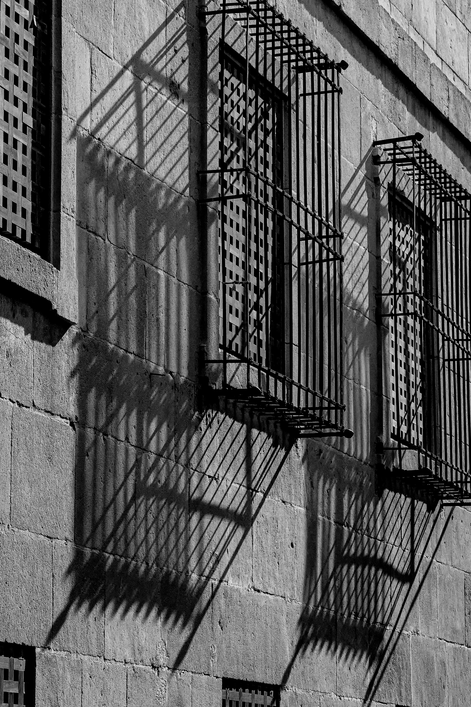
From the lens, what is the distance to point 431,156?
19.8 metres

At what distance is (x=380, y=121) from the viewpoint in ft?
61.4

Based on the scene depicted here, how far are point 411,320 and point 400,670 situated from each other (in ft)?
9.47

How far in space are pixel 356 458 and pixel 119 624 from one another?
558 centimetres

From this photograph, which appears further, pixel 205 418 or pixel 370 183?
pixel 370 183

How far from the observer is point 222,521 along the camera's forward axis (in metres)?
13.6

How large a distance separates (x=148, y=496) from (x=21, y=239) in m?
1.90

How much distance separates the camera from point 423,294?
64.0 ft

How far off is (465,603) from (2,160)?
1006 centimetres

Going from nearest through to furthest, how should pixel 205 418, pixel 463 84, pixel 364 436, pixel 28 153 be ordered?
1. pixel 28 153
2. pixel 205 418
3. pixel 364 436
4. pixel 463 84

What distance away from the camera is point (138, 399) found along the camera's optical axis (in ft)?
40.6

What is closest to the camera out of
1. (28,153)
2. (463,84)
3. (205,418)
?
(28,153)

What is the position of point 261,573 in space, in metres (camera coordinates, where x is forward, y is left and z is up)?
(14.30, -0.14, -1.22)

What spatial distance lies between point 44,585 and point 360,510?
6600 millimetres

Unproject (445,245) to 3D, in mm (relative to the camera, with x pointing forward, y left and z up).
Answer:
(20178, -1651, 851)

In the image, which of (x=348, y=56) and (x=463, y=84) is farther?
(x=463, y=84)

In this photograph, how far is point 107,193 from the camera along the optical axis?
1215 cm

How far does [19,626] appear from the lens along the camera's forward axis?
10370 mm

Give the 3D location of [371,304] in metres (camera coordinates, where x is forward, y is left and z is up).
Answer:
(17.94, -0.95, 0.34)

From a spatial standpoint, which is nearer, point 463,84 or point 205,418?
point 205,418

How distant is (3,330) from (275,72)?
213 inches

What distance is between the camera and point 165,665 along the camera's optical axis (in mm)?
12357

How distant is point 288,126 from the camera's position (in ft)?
51.9
